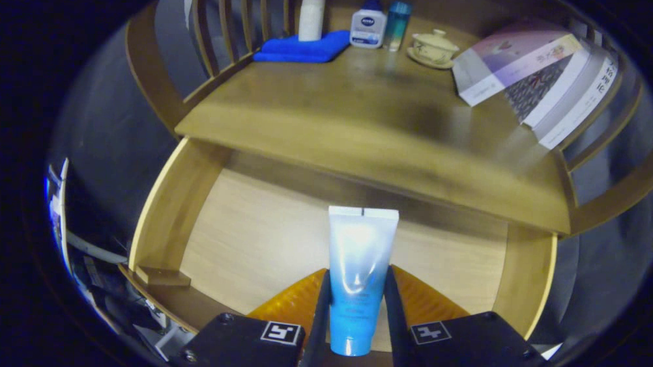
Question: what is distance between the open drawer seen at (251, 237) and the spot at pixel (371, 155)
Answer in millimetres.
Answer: 204 mm

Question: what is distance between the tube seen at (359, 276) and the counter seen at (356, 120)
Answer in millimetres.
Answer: 166 mm

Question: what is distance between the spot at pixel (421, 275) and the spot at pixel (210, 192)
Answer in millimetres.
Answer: 344 mm

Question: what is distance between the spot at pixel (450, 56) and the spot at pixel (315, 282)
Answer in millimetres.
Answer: 398 mm

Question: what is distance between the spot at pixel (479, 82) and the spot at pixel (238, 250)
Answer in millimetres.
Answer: 411 mm

